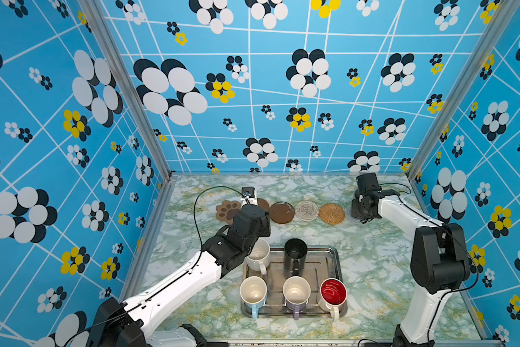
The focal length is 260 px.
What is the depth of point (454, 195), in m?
0.981
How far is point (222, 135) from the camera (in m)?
1.085
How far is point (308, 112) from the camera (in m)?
1.025
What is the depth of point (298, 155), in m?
1.210
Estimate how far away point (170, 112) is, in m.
1.021
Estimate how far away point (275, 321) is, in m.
0.818
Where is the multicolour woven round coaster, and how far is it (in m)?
(305, 211), 1.085 m
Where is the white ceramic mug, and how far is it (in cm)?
(260, 254), 95.0 cm
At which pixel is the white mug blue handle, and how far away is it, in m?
(253, 290), 0.861 m
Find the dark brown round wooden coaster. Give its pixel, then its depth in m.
(262, 204), 1.112 m
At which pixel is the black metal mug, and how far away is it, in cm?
(295, 250), 91.8 cm
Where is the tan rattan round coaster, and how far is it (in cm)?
(331, 213), 108.0 cm
